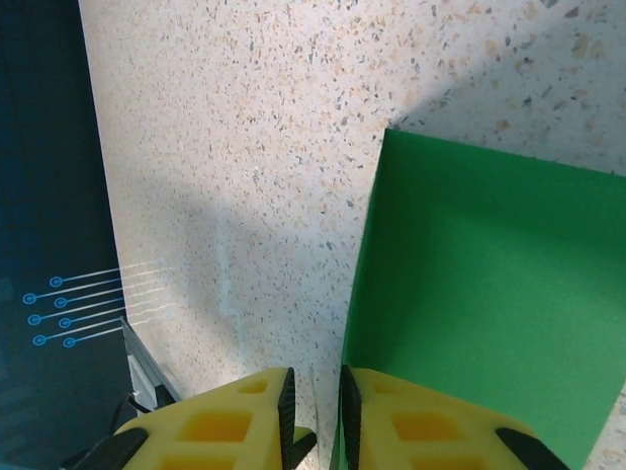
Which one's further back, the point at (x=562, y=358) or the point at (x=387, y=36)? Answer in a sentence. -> Comparing the point at (x=387, y=36) and the point at (x=562, y=358), the more distant object is the point at (x=387, y=36).
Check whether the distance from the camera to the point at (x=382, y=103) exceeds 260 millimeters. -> no
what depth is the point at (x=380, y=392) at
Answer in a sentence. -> Along the camera's viewing axis, the point at (x=380, y=392) is 75 millimeters out.
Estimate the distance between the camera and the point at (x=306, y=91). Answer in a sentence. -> The point at (x=306, y=91) sits 186 millimeters from the camera.
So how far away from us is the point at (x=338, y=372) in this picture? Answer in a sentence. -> The distance from the camera to the point at (x=338, y=372) is 205 millimeters.
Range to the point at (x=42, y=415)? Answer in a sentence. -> The distance between the lens and the point at (x=42, y=415) is 667 millimeters.
